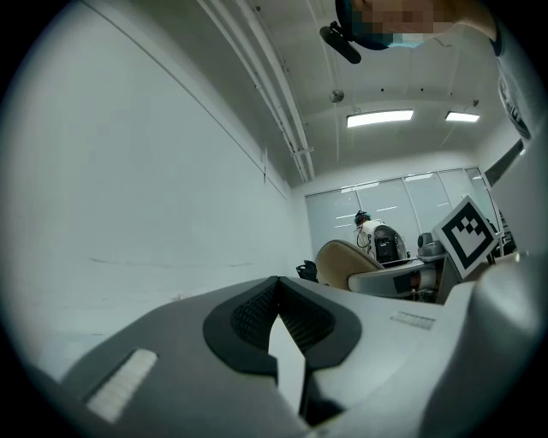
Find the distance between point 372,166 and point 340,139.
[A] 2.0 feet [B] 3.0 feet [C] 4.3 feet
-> [B]
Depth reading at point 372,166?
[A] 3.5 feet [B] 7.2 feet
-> [B]
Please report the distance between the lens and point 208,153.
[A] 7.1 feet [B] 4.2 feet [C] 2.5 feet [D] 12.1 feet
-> [C]
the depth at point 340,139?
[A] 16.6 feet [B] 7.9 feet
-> [B]
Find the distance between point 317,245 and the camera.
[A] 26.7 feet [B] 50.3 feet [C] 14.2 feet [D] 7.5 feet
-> [D]
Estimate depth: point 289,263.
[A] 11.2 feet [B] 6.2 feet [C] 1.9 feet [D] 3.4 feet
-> [B]
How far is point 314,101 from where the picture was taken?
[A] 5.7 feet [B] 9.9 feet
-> [A]
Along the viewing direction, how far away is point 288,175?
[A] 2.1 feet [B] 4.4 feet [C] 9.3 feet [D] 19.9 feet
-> [C]
